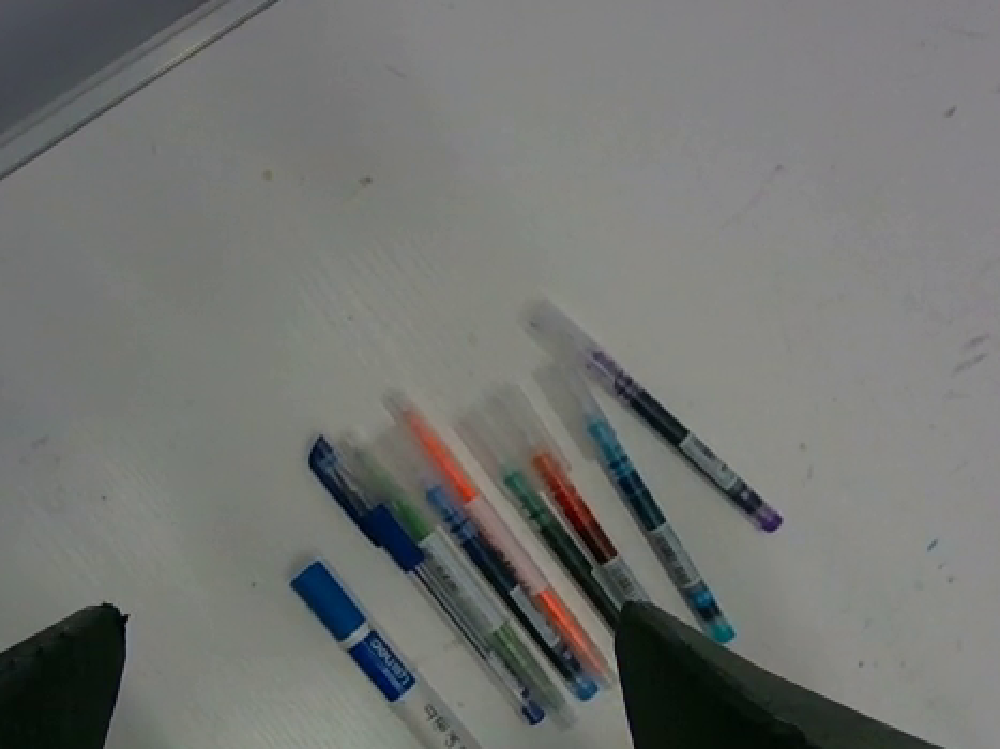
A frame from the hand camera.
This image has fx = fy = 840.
**Question:** What lateral offset separates the pen at (x=446, y=593) from the gripper's fingertips? Answer in centimeters. Return JSON. Use signs: + is right.
**Answer:** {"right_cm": 1.8}

**Question:** Check the distance from my fingertips to the blue cap at (x=328, y=600). Answer in centimeters. Return JSON.
**Answer:** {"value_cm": 19.1}

**Question:** how much do we shift the wrist sideways to center the fingers on the marker at (x=422, y=711)
Answer in centimeters. Return JSON. Positive means right.
**Answer:** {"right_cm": 0.8}

**Question:** How much distance separates the camera from the marker at (x=422, y=711)? Answer in centimeters. Return JSON.
**Answer:** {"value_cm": 34.8}

**Question:** What's the approach distance from the fingertips to the pen at (x=446, y=593)? Answer in centimeters. Return JSON.
**Answer:** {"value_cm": 12.0}

